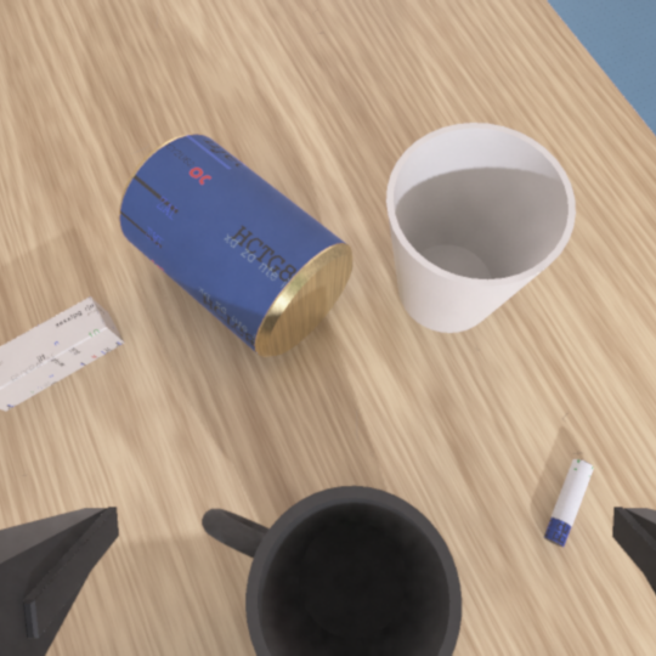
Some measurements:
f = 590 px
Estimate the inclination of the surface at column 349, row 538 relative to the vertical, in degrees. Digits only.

90

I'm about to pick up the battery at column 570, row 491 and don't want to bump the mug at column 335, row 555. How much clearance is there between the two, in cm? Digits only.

6.7

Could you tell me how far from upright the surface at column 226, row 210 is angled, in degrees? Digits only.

89

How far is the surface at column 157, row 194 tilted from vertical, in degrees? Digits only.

67

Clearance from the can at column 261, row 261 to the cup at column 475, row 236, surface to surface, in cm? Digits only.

2.2

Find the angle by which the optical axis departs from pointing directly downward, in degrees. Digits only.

20

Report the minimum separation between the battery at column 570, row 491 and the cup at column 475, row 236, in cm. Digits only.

8.7

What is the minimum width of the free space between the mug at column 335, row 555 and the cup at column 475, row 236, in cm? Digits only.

9.1

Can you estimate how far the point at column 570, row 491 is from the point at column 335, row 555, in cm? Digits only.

12.4

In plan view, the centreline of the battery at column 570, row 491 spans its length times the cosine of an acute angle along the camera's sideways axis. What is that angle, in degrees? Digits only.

62

